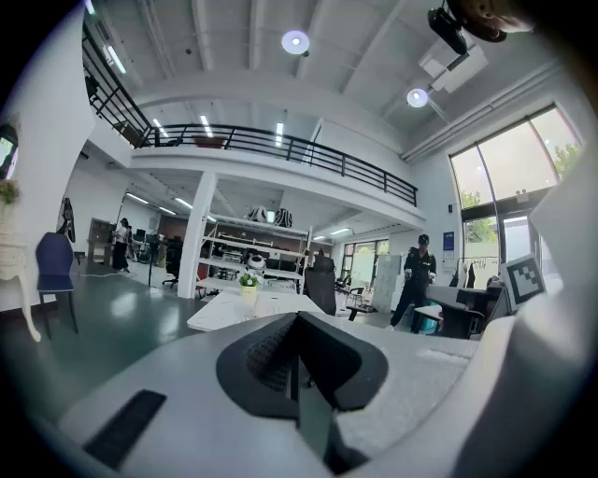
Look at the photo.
(1) Identify the one closer to the camera: pixel (301, 120) or the table at (244, 311). Answer in JSON.
Solution: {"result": "table at (244, 311)"}
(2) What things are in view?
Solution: Chair, tables, shelves, potted plant, people, railing, windows, ceiling lights, gripper.
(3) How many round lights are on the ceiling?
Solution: There are two round lights on the ceiling.
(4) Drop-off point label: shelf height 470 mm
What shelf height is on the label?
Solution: 470 mm.
(5) Depth to pixel (274, 225), please. Measure in metres. Answer in JSON.
Solution: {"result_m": 2.45}
(6) how far between pixel (364, 125) and the table at (244, 311)
Measure in metres. Answer in JSON.
Solution: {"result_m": 4.99}
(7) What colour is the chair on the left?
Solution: Dark blue.
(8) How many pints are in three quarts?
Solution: There are six pints in three quarts.
(9) Please tell me the depth of pixel (404, 196) as seen from the camera. Measure in metres. Answer in JSON.
Solution: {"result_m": 3.33}
